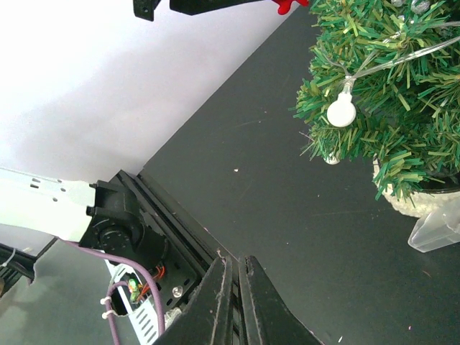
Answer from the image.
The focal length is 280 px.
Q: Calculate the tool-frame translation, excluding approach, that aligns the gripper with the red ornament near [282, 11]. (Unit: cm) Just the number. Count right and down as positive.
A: [3.8, -9.1]
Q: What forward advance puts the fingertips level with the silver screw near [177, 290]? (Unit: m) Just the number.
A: 0.206
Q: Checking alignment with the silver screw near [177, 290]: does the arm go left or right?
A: left
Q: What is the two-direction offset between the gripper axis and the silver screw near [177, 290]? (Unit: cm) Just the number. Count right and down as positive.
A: [-7.5, 24.5]
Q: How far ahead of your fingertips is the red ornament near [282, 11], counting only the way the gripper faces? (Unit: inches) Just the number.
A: 7.5
